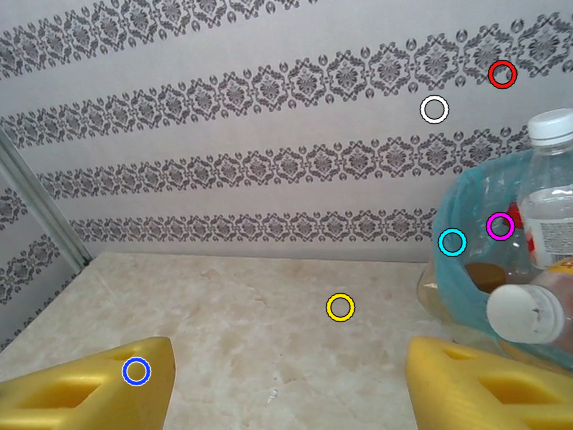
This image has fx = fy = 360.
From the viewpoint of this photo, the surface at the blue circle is 7.4 centimeters away.
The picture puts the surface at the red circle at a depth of 45.6 centimeters.
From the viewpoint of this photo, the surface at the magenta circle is 34.6 centimeters away.
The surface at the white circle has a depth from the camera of 50.6 centimeters.
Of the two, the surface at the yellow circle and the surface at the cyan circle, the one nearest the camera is the surface at the cyan circle.
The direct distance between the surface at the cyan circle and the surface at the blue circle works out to 25.9 centimeters.
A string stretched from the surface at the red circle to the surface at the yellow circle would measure 41.1 centimeters.
